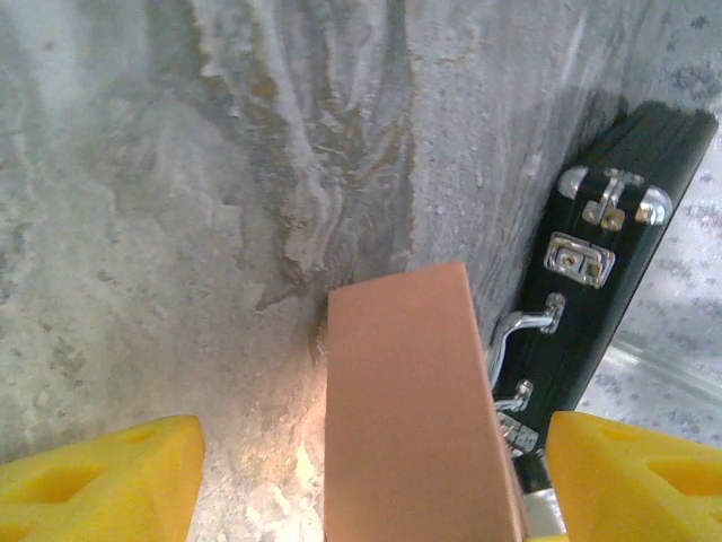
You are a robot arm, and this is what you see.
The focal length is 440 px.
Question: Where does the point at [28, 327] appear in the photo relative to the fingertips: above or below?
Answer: above

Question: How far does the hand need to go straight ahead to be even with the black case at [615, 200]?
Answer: approx. 7.2 in

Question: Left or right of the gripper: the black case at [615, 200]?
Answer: right

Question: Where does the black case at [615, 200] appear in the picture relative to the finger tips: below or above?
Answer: above

